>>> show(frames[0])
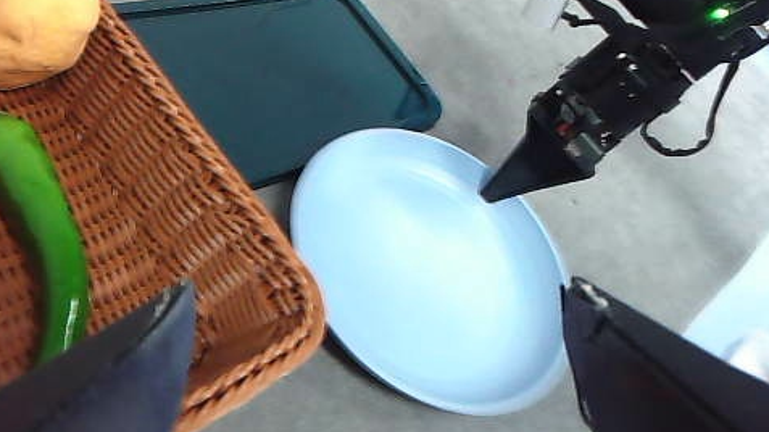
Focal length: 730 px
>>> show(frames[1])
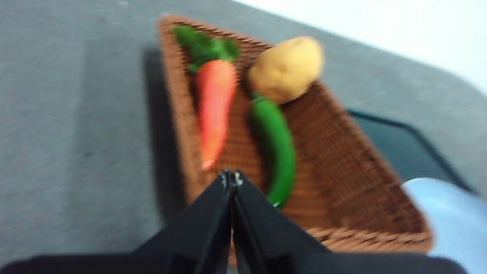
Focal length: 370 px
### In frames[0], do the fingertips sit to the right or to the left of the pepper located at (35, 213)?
right

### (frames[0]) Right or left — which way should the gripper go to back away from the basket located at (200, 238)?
right

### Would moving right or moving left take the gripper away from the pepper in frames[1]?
left

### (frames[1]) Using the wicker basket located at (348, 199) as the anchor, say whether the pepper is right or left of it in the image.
left

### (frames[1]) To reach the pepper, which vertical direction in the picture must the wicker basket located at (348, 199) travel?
up

